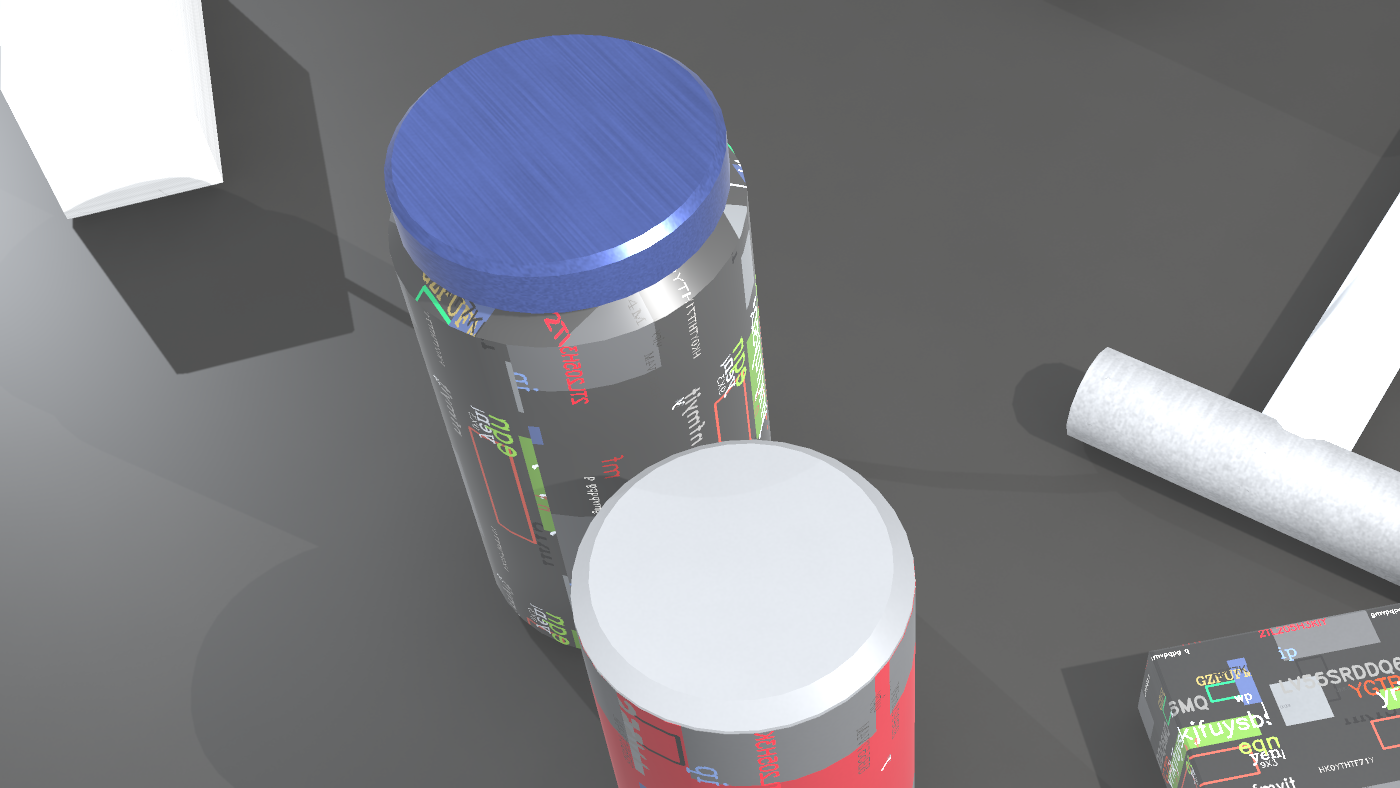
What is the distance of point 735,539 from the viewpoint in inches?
13.73

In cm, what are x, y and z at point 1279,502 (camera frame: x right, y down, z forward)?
(14.8, 2.8, 46.5)

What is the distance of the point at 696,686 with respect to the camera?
32.9cm

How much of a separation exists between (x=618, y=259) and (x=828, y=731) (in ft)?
0.33

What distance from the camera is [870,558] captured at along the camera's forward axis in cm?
34.3

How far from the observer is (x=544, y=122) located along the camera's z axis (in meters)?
0.39

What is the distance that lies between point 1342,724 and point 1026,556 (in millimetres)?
97

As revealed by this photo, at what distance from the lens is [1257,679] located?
42.4 centimetres

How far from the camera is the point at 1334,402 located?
47.6 centimetres

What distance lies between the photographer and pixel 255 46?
2.119ft

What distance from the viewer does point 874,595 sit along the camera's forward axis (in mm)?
338

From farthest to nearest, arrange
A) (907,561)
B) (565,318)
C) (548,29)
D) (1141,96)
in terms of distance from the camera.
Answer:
(548,29) → (1141,96) → (565,318) → (907,561)

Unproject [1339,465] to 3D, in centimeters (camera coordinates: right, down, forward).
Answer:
(16.2, 1.8, 46.2)

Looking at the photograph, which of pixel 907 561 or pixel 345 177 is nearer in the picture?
pixel 907 561

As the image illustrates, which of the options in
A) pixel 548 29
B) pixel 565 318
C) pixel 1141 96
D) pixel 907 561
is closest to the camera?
pixel 907 561

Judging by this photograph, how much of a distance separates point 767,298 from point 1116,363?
11.2 cm

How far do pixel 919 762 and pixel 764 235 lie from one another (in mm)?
186

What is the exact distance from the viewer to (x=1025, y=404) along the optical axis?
516mm

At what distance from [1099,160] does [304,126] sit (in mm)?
264

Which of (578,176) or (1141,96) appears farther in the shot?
(1141,96)

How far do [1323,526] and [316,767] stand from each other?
10.36 inches

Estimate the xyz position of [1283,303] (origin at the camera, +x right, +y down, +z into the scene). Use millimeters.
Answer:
(170, -26, 531)
